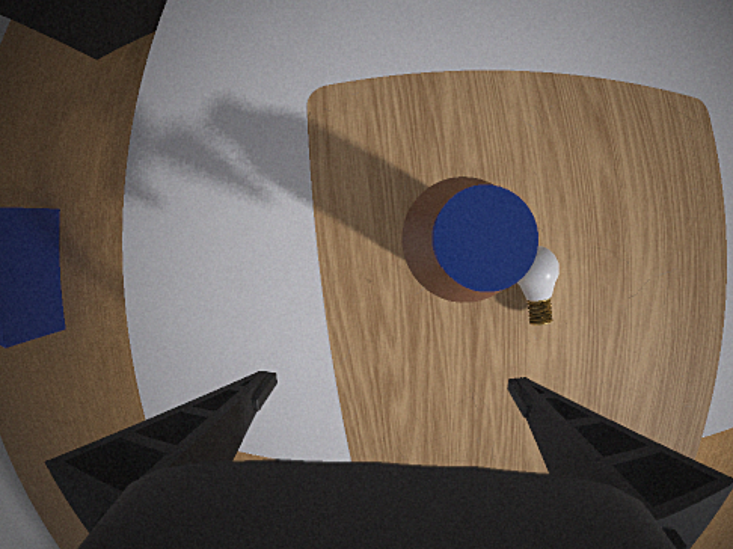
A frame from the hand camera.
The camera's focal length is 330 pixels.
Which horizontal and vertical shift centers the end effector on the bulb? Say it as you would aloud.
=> Right by nine centimetres / up by two centimetres.
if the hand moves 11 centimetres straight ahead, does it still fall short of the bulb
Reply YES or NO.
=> NO.
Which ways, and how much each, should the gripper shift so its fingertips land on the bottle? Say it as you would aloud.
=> Right by two centimetres / up by five centimetres / back by one centimetre.
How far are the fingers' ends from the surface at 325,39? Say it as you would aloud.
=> Twenty-five centimetres.
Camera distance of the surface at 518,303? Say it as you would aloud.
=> Twenty-three centimetres.
